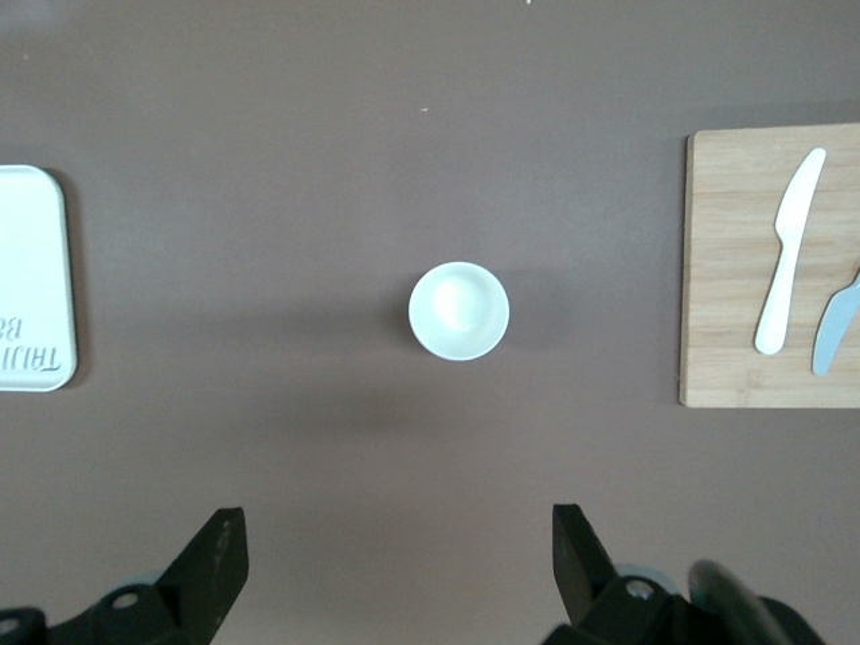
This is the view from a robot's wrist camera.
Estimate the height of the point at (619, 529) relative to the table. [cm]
~0.0 cm
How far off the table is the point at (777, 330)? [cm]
~1.6 cm
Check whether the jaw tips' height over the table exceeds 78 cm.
no
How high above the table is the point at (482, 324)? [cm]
~4.8 cm
